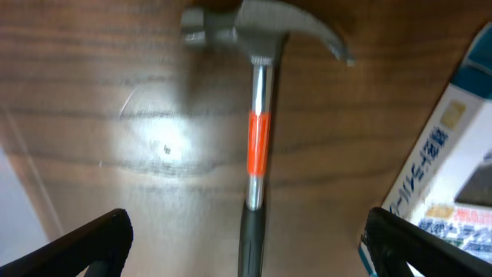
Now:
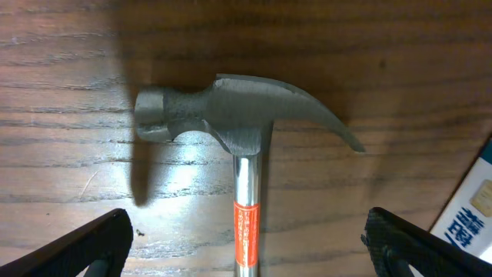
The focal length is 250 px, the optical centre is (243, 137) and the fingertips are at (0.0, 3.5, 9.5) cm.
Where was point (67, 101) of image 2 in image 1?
[121, 23]
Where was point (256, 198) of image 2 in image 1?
[267, 109]
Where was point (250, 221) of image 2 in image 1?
[262, 129]
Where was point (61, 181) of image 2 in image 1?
[106, 97]
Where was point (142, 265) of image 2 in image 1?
[165, 182]
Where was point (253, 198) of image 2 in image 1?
[266, 106]
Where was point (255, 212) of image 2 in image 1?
[267, 122]
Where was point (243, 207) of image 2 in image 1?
[257, 113]
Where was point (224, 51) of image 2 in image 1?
out of view
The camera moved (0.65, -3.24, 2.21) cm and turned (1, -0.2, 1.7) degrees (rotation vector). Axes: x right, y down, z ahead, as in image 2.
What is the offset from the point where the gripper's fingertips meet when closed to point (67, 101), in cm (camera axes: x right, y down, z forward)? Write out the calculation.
Same point in image 1: (121, 23)
Lens distortion: small
Corrected for the turn = (121, 23) rotated by (-1, 0.2, -1.7) degrees = (120, 32)
Disparity in y = 32 − 101 = -69 px
Pixels from centre = 32 − 137 = -105 px
Depth = (focal length × move down − pixels from centre × move ahead) / disparity = (250 × (-3.24) − (-105) × 2.21) / (-69) = (-810 − (-232.05)) / (-69) = -577.95 / (-69) = 8.4 cm
Right of the camera = (x − centre x) × depth / focal length = (67 − 243) × 8.4 / 250 = -5.9 cm
Down from the camera = (y − centre y) × depth / focal length = (101 − 137) × 8.4 / 250 = -1.2 cm
Offset = (right, down, depth) − fingertips = (-5.9, -1.2, 8.4) − (0.0, 3.5, 9.5) = (-5.9, -4.7, -1.1) cm
If I closed now, would that point be between the fingertips? no
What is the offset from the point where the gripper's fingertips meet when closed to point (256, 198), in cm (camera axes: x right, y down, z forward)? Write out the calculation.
Same point in image 1: (267, 109)
Lens distortion: small
Corrected for the turn = (267, 109) rotated by (-1, 0.2, -1.7) degrees = (267, 113)
Disparity in y = 113 − 198 = -85 px
Pixels from centre = 113 − 137 = -24 px
Depth = (focal length × move down − pixels from centre × move ahead) / disparity = (250 × (-3.24) − (-24) × 2.21) / (-85) = (-810 − (-53.04)) / (-85) = -756.96 / (-85) = 8.9 cm
Right of the camera = (x − centre x) × depth / focal length = (256 − 243) × 8.9 / 250 = 0.5 cm
Down from the camera = (y − centre y) × depth / focal length = (198 − 137) × 8.9 / 250 = 2.2 cm
Offset = (right, down, depth) − fingertips = (0.5, 2.2, 8.9) − (0.0, 3.5, 9.5) = (0.5, -1.3, -0.6) cm
If I closed now, would that point be between the fingertips? maybe
